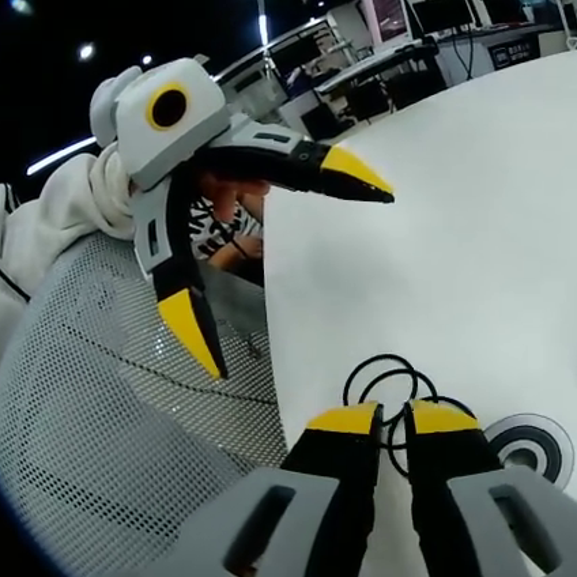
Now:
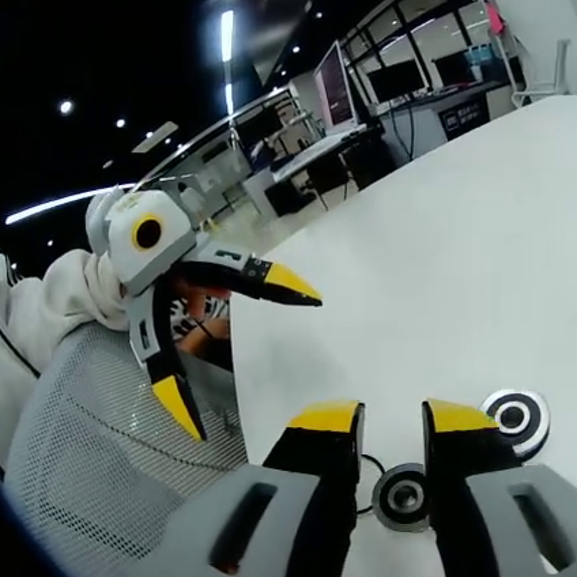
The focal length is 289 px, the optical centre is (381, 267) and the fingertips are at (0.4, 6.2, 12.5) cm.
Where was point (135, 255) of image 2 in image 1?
[149, 135]
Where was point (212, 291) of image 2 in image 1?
[247, 186]
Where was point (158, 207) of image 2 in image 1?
[184, 75]
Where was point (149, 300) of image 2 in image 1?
[163, 195]
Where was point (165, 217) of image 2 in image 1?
[192, 87]
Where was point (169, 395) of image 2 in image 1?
[179, 315]
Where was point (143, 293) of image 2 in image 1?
[156, 187]
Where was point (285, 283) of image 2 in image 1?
[347, 170]
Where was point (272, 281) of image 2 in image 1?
[331, 166]
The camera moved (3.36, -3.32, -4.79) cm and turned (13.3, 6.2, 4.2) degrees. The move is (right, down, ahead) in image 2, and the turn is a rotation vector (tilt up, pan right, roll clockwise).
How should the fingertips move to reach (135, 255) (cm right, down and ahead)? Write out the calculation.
Same point in image 1: (149, 135)
Lens distortion: too large to triangulate
Depth ≈ 15.7 cm
Right of the camera ≈ -18.3 cm
Down from the camera ≈ -0.9 cm
Offset = (right, down, depth) − fingertips = (-18.3, -0.9, 15.7) − (0.4, 6.2, 12.5) = (-18.7, -7.1, 3.2) cm
Between the fingers? no
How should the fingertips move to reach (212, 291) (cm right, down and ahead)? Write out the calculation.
Same point in image 1: (247, 186)
Lens distortion: too large to triangulate
Depth ≈ 23.4 cm
Right of the camera ≈ -15.6 cm
Down from the camera ≈ 2.3 cm
Offset = (right, down, depth) − fingertips = (-15.6, 2.3, 23.4) − (0.4, 6.2, 12.5) = (-16.0, -3.9, 10.9) cm
Between the fingers? no
